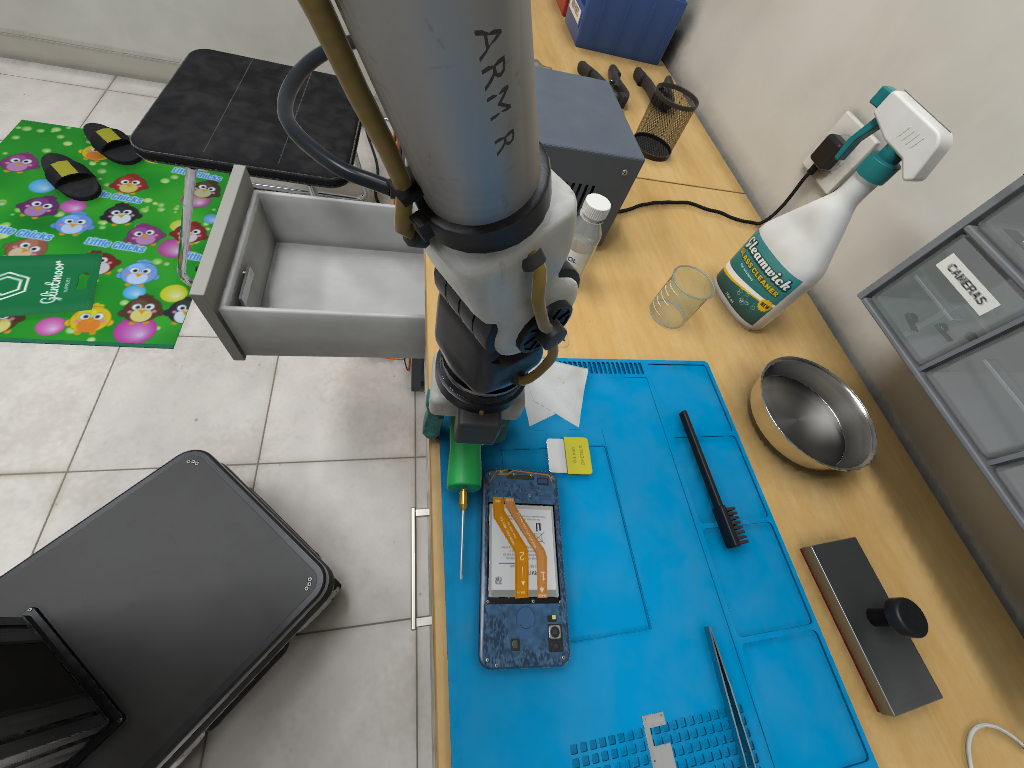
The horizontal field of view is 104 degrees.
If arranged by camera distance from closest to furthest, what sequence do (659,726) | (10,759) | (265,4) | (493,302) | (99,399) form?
(493,302) → (659,726) → (10,759) → (99,399) → (265,4)

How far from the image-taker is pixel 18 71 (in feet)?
5.080

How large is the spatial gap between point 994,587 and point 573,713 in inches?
20.77

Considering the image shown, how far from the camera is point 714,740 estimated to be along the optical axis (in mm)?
319

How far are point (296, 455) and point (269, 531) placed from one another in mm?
346

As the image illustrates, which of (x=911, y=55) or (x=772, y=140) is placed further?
(x=772, y=140)

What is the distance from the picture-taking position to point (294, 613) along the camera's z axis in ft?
2.317

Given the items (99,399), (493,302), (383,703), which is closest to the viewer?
(493,302)

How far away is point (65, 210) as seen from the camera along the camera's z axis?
1286mm

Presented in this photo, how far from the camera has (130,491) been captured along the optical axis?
742 mm

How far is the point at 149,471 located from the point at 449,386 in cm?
111.6

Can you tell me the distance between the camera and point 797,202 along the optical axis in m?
0.689

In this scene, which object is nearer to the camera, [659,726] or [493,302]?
[493,302]

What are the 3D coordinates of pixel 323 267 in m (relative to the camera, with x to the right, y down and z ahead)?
(-0.310, -0.192, 0.657)

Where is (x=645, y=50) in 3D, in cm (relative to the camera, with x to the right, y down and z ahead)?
(32.8, -82.1, 98.2)

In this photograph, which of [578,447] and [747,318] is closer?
[578,447]

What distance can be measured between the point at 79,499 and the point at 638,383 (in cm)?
125.9

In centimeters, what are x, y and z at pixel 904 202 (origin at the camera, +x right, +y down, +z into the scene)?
(53.2, -24.6, 54.1)

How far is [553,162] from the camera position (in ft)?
1.527

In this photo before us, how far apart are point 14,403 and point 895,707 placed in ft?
5.597

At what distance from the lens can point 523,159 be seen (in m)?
0.126

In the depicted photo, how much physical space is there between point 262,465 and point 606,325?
3.203ft

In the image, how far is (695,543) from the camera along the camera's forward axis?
0.396 metres
